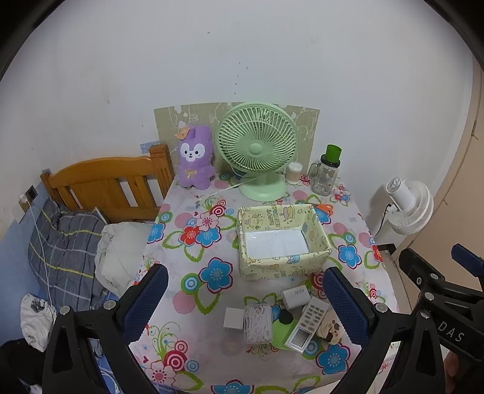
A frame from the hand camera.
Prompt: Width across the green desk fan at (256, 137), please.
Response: Close to 20.7 cm.

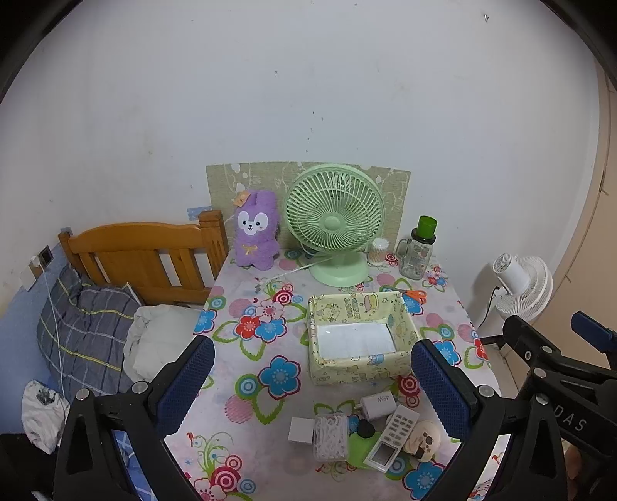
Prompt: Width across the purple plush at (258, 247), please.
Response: Close to 11.2 cm.

